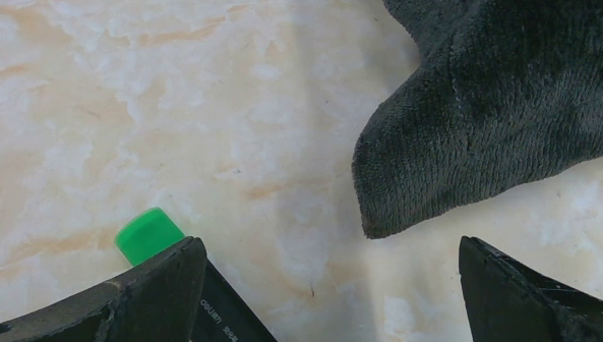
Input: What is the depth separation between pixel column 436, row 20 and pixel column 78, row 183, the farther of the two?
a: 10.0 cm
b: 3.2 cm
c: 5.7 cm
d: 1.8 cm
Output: c
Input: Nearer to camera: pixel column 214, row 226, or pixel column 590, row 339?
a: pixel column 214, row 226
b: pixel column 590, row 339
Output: b
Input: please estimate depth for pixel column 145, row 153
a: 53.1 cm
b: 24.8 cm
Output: b
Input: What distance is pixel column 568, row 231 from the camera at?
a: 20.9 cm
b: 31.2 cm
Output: a
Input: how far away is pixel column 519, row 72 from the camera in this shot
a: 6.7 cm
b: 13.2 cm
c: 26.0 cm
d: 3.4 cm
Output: b
